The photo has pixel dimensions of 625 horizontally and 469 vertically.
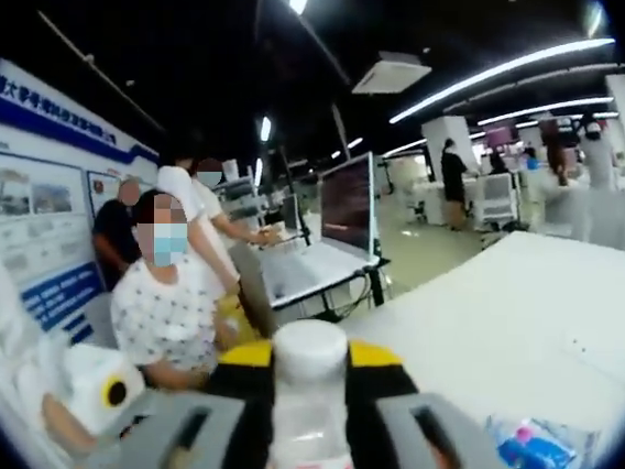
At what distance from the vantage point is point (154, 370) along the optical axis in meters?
0.468

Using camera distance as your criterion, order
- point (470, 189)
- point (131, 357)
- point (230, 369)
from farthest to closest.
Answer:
1. point (470, 189)
2. point (131, 357)
3. point (230, 369)

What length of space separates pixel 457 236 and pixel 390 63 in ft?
8.662

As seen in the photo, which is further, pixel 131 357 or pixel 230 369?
pixel 131 357

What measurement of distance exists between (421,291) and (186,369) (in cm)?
76.7

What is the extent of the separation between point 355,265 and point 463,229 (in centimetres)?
362.9

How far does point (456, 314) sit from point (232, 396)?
531 millimetres

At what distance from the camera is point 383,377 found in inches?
3.00

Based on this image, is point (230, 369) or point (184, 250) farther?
point (184, 250)

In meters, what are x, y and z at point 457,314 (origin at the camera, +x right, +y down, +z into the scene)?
(0.334, 0.180, 0.430)

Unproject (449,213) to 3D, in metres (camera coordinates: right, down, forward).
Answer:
(2.124, -0.346, 3.113)

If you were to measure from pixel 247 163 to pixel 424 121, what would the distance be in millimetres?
4487

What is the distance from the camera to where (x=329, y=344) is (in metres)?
0.097

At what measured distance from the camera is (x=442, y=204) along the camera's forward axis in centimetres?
351.4

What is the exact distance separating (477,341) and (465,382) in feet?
0.350

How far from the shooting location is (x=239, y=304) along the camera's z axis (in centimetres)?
109.2

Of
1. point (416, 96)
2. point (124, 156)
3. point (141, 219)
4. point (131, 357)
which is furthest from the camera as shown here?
point (416, 96)

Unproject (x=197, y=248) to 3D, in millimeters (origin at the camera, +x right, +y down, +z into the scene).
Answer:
(-510, 59, 933)

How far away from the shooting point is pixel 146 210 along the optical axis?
559 millimetres

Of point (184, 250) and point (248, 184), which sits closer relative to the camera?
point (184, 250)

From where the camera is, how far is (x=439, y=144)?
4.783 metres

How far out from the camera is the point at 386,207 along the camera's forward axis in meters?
5.321

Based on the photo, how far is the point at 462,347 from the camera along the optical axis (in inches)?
12.94
